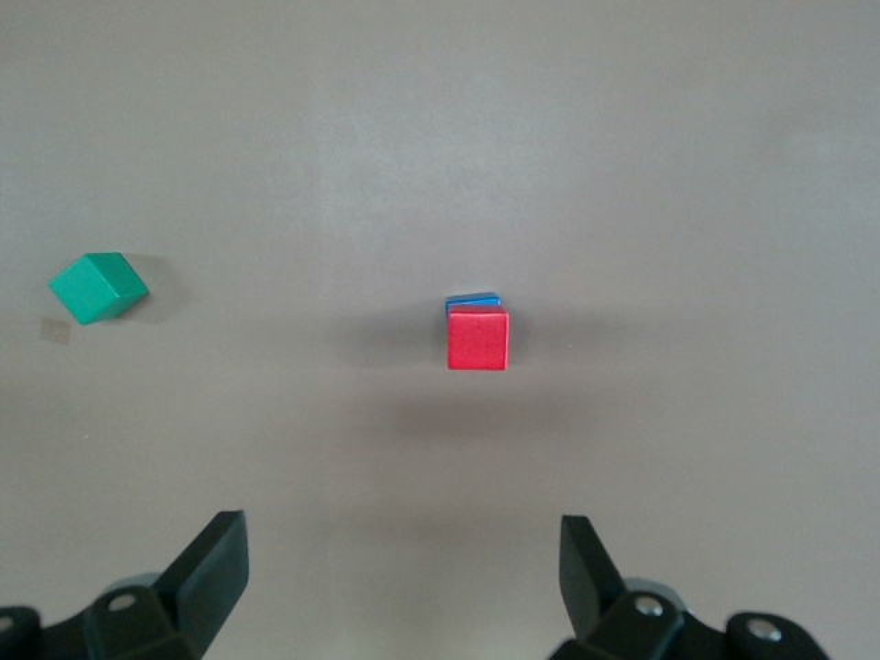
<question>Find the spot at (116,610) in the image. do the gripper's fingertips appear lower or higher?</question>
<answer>higher</answer>
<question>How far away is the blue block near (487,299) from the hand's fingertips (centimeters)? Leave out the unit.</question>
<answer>33.4</answer>
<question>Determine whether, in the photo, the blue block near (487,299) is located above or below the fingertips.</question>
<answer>above</answer>
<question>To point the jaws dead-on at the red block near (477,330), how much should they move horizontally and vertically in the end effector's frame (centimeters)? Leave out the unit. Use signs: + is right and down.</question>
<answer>4.1, -2.9</answer>
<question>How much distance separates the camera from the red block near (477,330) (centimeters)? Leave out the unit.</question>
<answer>43.8</answer>
